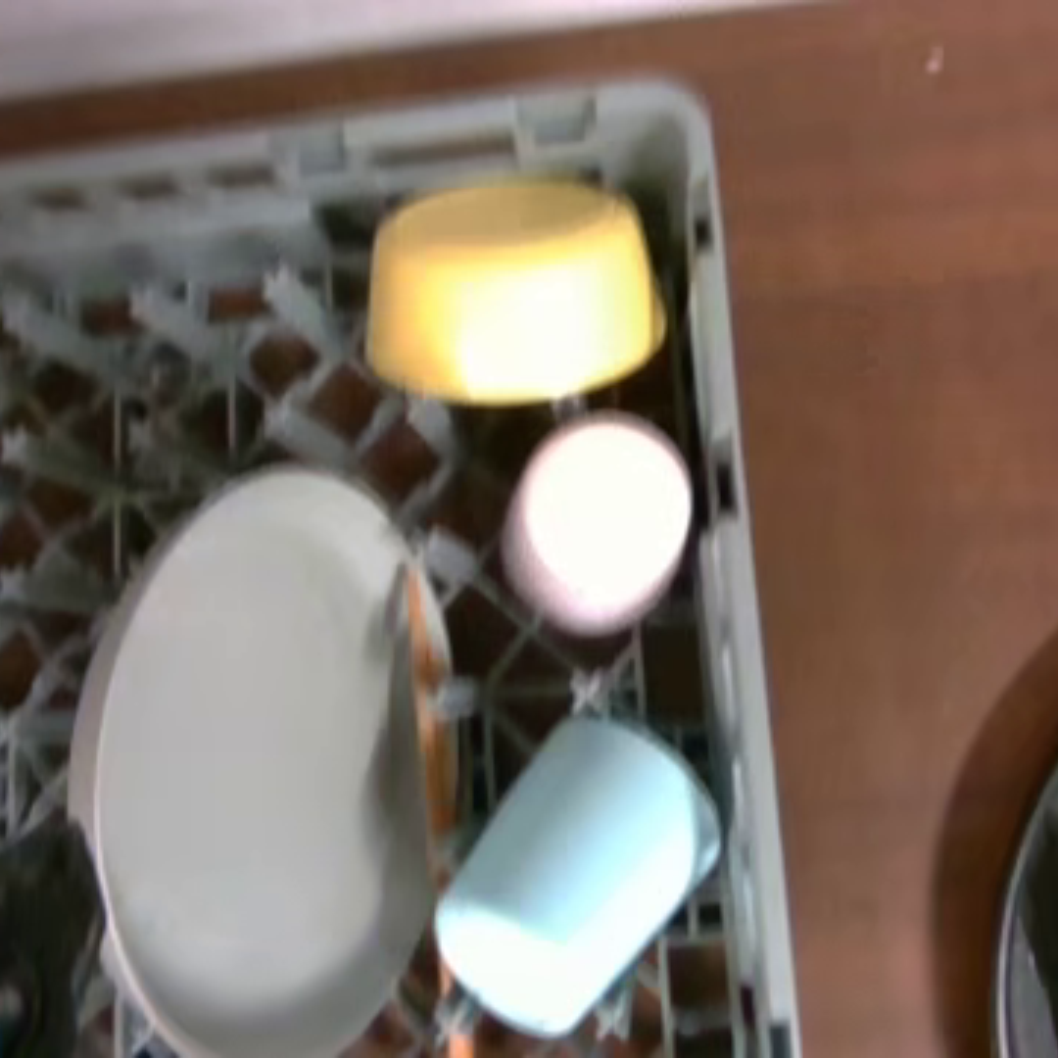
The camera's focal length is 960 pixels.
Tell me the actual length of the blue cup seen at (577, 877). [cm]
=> Roughly 10.3cm.
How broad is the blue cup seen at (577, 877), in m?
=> Roughly 0.068m.
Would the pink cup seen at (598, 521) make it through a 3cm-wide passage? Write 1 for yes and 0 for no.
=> 0
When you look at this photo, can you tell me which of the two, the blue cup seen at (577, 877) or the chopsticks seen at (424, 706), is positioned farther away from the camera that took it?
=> The chopsticks.
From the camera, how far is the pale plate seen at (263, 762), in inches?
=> Roughly 12.2in.
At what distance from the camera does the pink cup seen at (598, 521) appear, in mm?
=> Roughly 316mm.
